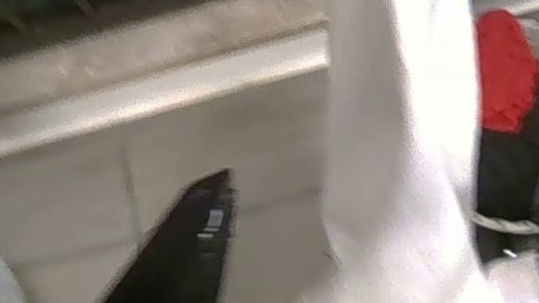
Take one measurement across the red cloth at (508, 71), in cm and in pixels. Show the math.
Actual size ≈ 19.1 cm
Edges: (505, 11), (512, 133)
Apparent size = √((512 - 505)² + (133 - 11)²) = 122 px
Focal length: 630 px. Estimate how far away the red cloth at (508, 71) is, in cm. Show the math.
Depth = focal length · actual size / apparent size = 630 · 19.1 / 122 = 98.6 cm
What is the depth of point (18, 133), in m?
1.358
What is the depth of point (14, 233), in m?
1.411
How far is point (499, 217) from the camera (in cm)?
101.4
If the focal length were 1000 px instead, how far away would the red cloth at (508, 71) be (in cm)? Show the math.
Depth = focal length · actual size / apparent size = 1000 · 19.1 / 122 = 156.6 cm
